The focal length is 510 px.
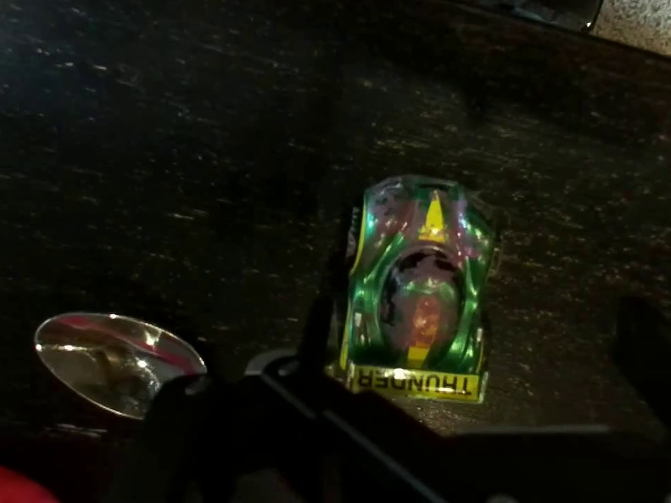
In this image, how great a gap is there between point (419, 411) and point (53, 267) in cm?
17.0

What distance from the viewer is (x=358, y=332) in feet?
0.612

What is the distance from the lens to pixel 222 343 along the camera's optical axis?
0.755ft

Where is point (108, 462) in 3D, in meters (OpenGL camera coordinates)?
(-0.102, -0.096, -0.242)

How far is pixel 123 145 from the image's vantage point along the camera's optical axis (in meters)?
0.216

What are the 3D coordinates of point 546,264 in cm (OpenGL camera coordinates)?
(9.3, -0.6, -21.9)

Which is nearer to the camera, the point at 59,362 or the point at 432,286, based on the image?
the point at 432,286

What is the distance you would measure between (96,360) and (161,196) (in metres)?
0.070

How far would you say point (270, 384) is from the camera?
0.113 meters

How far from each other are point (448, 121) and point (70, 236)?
16.3 cm

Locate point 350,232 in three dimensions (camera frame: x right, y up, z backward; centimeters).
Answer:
(0.6, 0.7, -19.9)

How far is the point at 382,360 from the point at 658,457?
4.54 inches

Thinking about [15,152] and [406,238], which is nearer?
[406,238]

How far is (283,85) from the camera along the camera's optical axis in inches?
8.24

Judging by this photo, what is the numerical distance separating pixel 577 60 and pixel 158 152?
6.91 inches

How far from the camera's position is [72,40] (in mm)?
209

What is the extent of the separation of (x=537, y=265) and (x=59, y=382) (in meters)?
0.216

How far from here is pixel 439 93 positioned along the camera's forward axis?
0.208 metres

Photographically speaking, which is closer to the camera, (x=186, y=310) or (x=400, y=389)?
(x=400, y=389)

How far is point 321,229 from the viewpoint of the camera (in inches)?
8.63

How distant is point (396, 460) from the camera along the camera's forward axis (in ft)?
0.263
